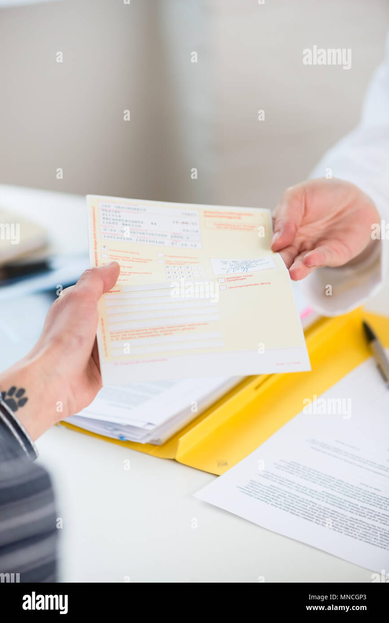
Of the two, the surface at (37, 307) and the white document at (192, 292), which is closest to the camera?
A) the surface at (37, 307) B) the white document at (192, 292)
B)
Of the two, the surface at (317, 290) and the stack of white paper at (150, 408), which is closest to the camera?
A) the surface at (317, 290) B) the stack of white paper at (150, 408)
B)
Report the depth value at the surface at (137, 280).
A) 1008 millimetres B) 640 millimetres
B)
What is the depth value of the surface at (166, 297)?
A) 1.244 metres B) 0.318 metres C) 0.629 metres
C)
